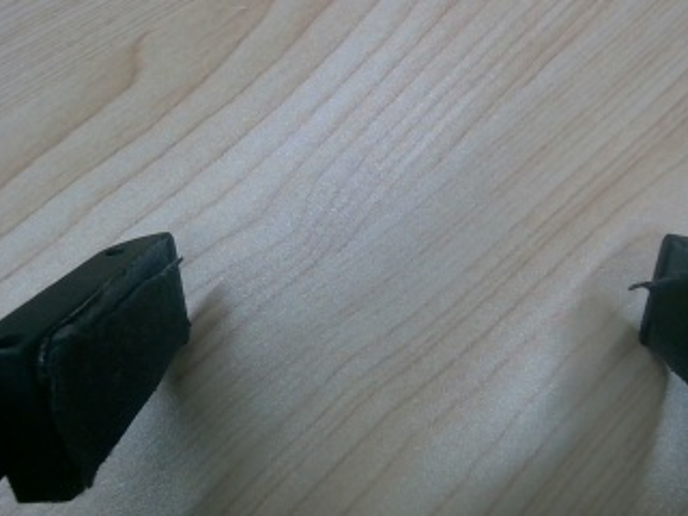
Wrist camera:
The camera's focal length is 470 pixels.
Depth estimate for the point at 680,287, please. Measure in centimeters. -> It's about 7.1 centimeters away.
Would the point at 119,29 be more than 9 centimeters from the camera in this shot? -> yes
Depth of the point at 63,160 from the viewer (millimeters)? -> It's 115 millimeters away.
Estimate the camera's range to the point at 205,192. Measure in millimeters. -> I'd say 110 millimeters.
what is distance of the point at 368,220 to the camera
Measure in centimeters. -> The depth is 10.5 centimeters.
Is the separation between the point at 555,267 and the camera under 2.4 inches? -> no
